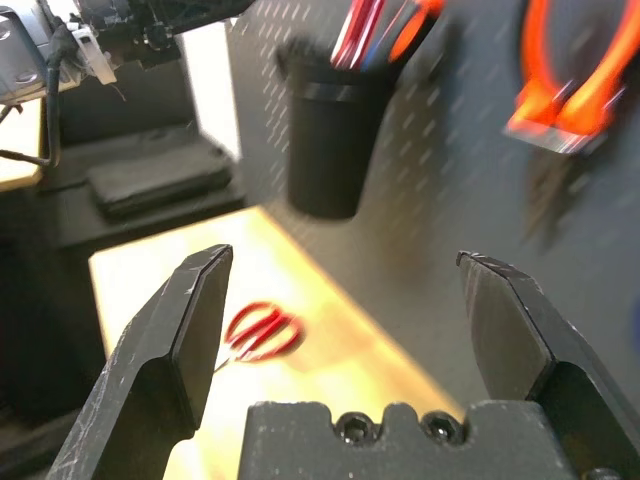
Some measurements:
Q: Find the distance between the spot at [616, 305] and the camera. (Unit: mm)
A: Around 225mm.
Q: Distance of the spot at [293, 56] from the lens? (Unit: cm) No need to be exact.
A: Around 26cm.
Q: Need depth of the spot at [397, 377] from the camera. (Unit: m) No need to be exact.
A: Around 0.42m.
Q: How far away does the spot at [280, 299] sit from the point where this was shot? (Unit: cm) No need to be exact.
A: Around 53cm.
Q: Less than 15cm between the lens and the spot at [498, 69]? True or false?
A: False.
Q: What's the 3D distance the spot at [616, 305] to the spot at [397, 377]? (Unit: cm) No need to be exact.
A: Around 24cm.
